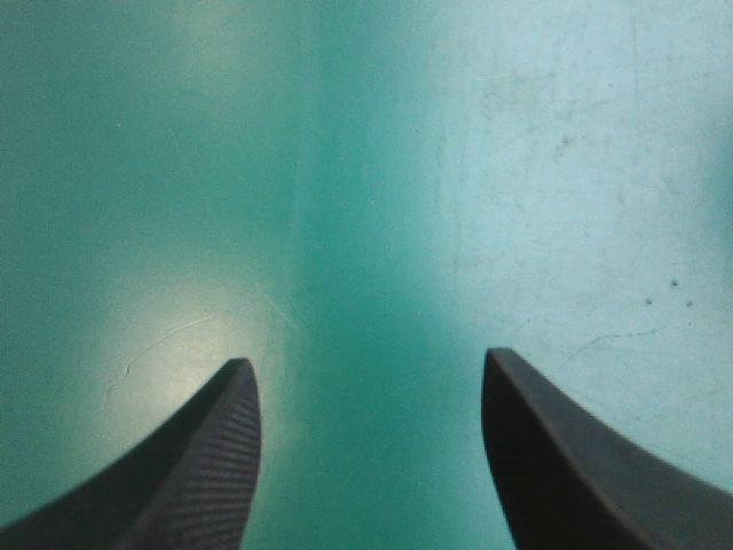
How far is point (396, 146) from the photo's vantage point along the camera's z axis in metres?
0.274

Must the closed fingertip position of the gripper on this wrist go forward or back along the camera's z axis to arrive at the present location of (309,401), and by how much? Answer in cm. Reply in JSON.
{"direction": "forward", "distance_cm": 14.4}

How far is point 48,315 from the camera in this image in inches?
11.09

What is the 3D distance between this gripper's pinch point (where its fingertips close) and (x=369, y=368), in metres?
0.145

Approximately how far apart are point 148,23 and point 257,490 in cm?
23.8

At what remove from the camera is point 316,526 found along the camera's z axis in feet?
0.843

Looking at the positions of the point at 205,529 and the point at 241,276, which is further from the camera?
the point at 241,276

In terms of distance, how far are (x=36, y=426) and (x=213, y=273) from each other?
112 millimetres

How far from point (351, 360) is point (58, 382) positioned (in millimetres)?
143

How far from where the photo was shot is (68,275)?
283mm

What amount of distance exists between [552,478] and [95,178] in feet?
0.889

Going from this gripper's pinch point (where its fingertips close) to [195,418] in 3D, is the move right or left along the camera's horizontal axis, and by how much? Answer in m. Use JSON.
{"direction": "left", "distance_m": 0.028}

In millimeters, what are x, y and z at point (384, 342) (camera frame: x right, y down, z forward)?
(10, 44, 263)

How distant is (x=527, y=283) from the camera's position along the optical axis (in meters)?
0.260

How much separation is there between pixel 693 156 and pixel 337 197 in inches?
6.45

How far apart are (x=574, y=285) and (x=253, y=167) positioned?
16.2 centimetres

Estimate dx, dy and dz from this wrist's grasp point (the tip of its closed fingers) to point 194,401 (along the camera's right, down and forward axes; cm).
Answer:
(-3.1, -0.5, -2.2)

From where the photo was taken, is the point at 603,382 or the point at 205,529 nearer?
the point at 205,529

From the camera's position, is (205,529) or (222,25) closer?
(205,529)

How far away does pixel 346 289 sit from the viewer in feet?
0.880

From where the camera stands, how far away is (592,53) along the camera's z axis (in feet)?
0.885

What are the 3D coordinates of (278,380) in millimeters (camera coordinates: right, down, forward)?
(-39, 63, 266)

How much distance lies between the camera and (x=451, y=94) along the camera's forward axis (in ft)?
0.900

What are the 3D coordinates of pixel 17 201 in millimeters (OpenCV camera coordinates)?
(-175, -23, 291)

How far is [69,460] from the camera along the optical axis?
272 millimetres
